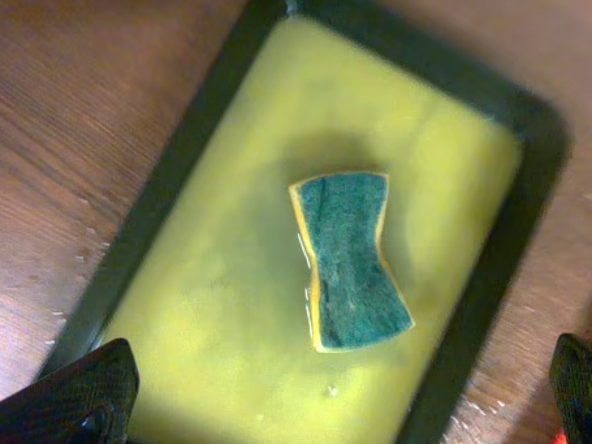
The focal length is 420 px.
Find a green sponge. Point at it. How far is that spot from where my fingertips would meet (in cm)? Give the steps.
Where the fingertips would meet: at (343, 360), depth ≈ 9.5 cm
Green sponge: at (359, 313), depth ≈ 21.7 cm
Ahead = object depth - fingertip depth = 21.7 - 9.5 = 12.2 cm
Right of the fingertips ≈ 0.7 cm
Down from the fingertips ≈ 1.8 cm
Total distance = √(ahead² + right² + down²) = √(12.2² + 0.7² + 1.8²) = 12.4 cm
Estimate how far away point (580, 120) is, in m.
0.28
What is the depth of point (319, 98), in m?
0.25
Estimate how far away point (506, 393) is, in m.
0.26
